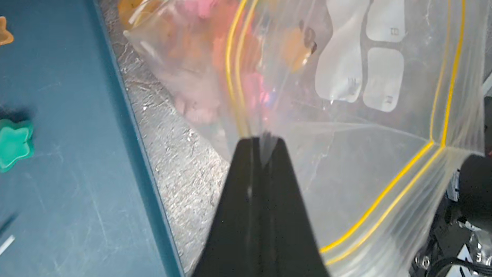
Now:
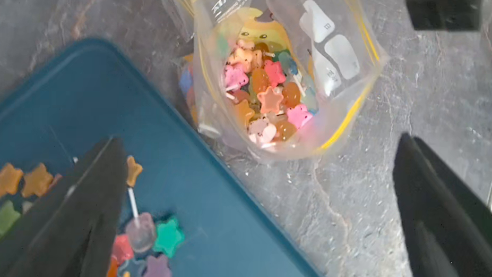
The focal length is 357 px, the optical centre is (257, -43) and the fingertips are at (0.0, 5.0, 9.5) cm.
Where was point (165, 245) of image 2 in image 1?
[3, 156]
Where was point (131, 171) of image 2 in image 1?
out of view
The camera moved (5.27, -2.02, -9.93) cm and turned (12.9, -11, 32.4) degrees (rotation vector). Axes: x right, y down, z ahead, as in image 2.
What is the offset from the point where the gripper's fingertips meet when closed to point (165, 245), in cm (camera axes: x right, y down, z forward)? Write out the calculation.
Same point in image 1: (3, 156)
Lens distortion: small, but non-square pixels can throw off triangulation
Depth by eye ≈ 27.2 cm
Right of the camera ≈ -7.0 cm
Down from the camera ≈ 20.6 cm
Offset = (right, down, depth) - fingertips = (-7.0, 20.6, 27.2) - (0.0, 5.0, 9.5) = (-7.0, 15.6, 17.7) cm
Between the fingers? no
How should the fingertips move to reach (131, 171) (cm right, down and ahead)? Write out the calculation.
Same point in image 1: out of view, so can't triangulate
Depth by eye ≈ 29.9 cm
Right of the camera ≈ -10.6 cm
Down from the camera ≈ 16.8 cm
Offset = (right, down, depth) - fingertips = (-10.6, 16.8, 29.9) - (0.0, 5.0, 9.5) = (-10.6, 11.8, 20.4) cm
Between the fingers? no
